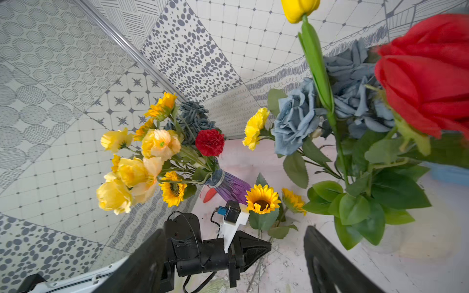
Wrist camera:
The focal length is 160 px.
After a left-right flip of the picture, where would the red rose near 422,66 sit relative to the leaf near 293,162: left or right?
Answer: left
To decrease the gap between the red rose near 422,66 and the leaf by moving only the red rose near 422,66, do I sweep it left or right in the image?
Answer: left
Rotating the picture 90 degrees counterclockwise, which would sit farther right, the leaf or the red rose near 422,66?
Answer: the leaf
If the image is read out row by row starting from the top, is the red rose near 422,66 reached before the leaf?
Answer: yes
